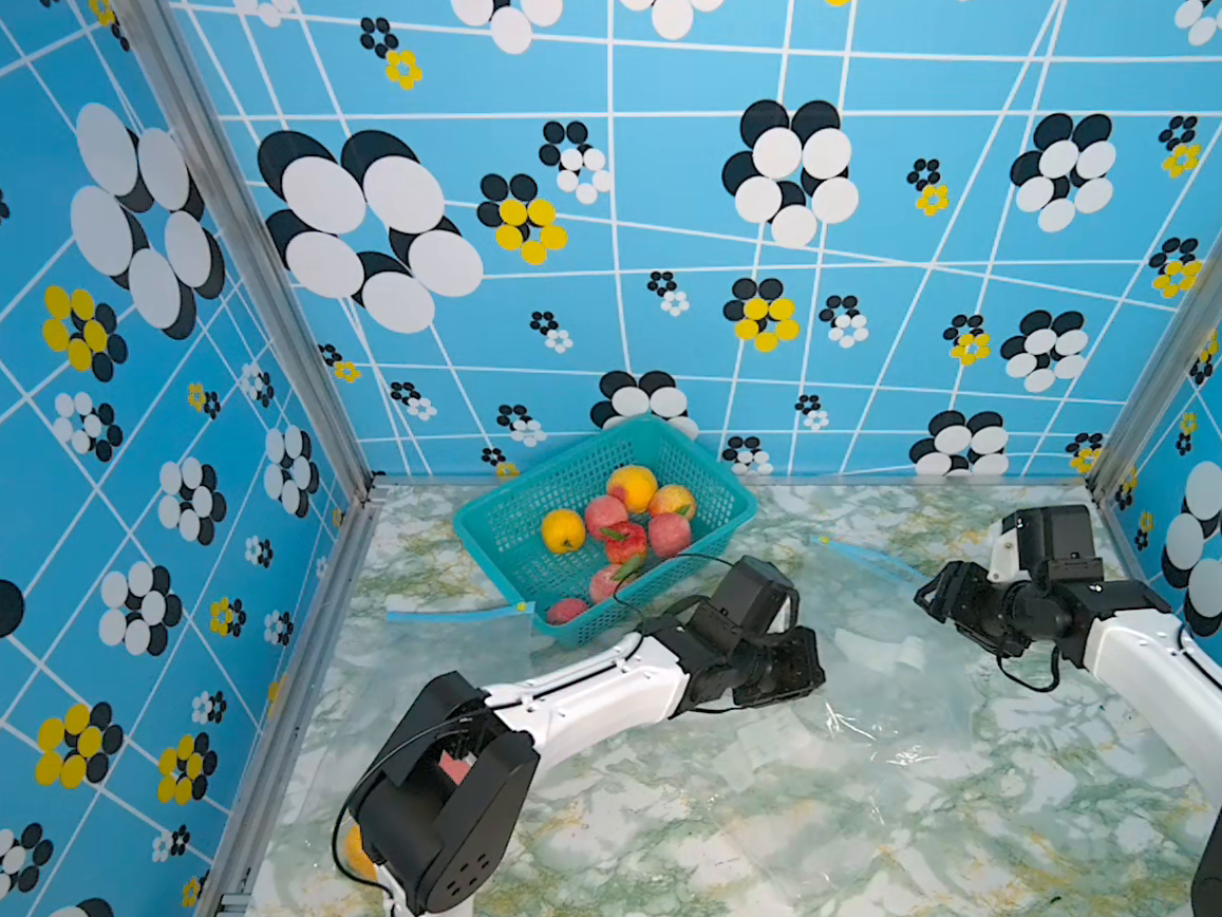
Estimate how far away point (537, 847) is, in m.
0.87
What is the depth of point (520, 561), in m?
1.13
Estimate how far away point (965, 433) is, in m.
1.20
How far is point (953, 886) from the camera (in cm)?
84.3
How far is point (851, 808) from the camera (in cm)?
89.6
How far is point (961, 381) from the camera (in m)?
1.14
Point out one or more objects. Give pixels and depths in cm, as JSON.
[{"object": "yellow round peach", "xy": [564, 529], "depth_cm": 110.2}]
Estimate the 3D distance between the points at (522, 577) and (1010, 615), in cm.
65.8
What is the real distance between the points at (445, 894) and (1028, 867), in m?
0.66
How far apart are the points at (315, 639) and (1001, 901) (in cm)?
93.6
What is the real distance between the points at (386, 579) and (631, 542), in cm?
36.1
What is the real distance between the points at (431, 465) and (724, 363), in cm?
50.7
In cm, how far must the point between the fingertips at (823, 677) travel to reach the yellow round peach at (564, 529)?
43.3
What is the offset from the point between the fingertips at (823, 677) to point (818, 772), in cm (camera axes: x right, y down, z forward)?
0.1, 11.9, 4.3
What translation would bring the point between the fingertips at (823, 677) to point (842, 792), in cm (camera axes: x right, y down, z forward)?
2.7, 13.9, 2.9
